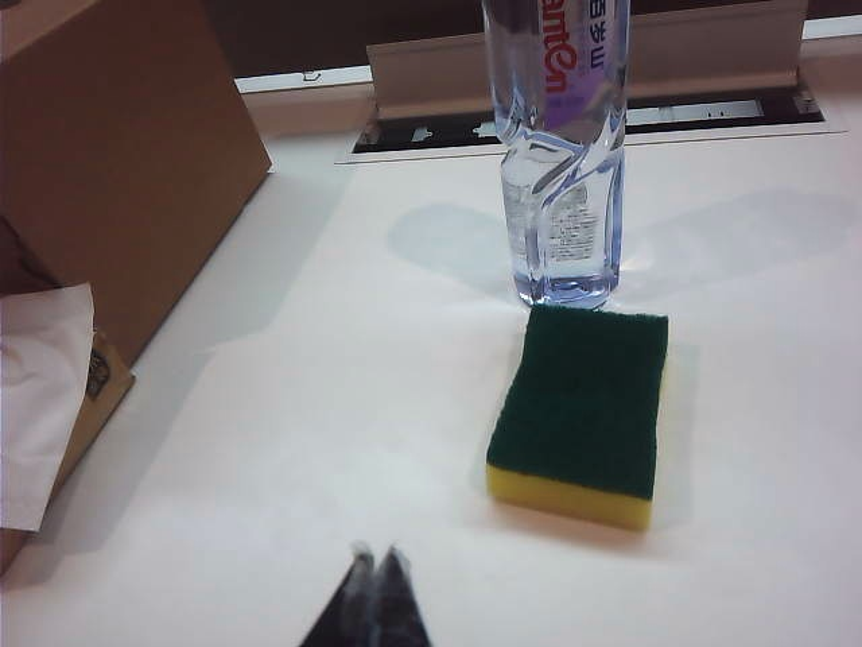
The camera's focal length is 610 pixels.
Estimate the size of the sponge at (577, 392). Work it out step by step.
True span ≈ 10.3 cm
Endpoints: (566, 514), (585, 310)
Span in pixels = √((585 - 566)² + (514 - 310)²) = 205 px
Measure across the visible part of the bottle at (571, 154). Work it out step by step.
True span ≈ 5.4 cm
Endpoints: (507, 154), (622, 154)
Span in pixels = 622 - 507 = 115 px
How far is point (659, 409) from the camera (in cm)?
27.4
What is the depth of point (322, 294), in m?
0.41
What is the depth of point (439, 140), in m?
0.53
